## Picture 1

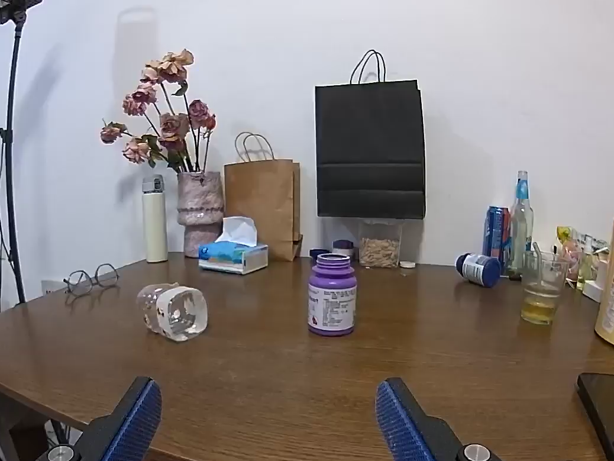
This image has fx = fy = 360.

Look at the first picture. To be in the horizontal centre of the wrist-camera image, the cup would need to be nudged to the left.
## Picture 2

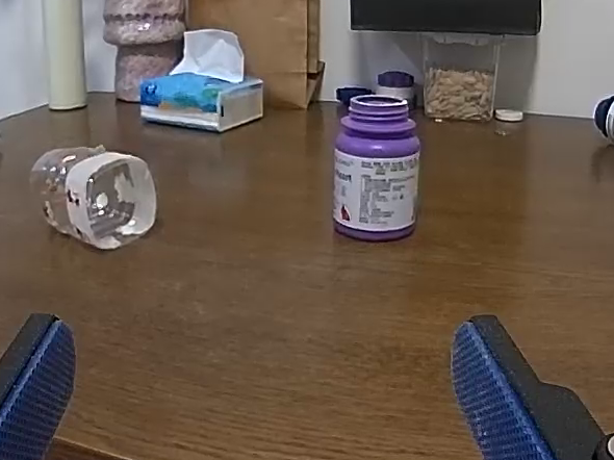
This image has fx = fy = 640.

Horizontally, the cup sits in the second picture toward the left.
